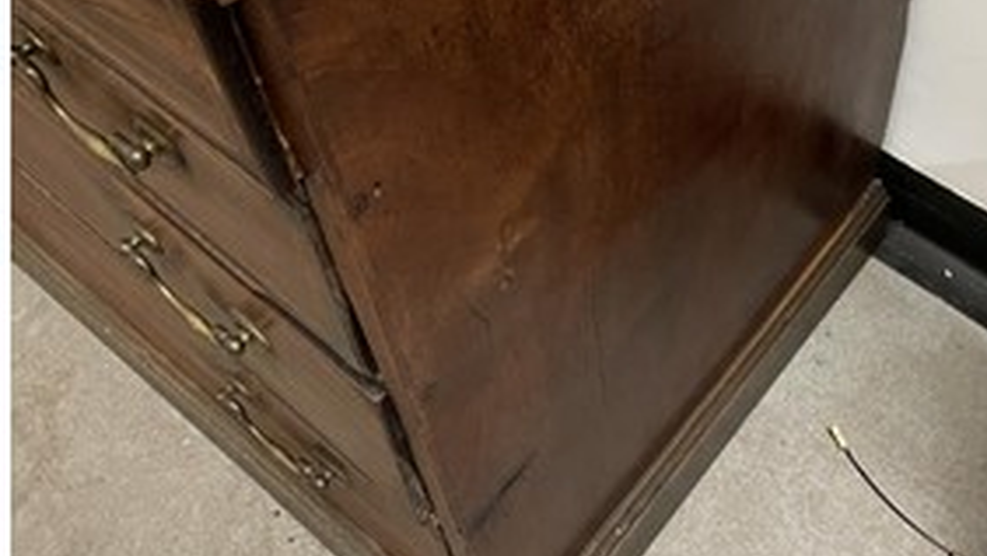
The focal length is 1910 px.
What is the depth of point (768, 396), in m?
1.651
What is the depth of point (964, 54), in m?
1.523
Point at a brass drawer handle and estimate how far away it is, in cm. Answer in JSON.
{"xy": [78, 127], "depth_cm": 111.9}
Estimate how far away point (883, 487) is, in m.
1.586
